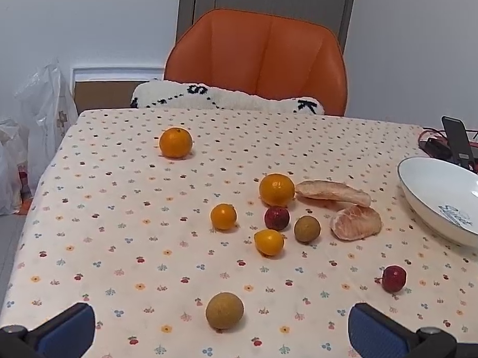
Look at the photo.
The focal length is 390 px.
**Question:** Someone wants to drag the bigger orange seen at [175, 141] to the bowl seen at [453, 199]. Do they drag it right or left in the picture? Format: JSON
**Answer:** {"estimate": "right"}

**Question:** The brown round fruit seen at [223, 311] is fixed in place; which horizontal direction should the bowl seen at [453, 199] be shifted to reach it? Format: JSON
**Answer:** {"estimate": "left"}

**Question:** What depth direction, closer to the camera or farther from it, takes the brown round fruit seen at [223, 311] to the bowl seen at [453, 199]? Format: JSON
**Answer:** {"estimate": "farther"}

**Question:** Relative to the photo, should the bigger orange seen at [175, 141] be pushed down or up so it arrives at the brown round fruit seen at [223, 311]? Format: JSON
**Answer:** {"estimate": "down"}

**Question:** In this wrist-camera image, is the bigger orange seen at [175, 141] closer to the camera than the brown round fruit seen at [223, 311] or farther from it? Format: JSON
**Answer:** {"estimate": "farther"}

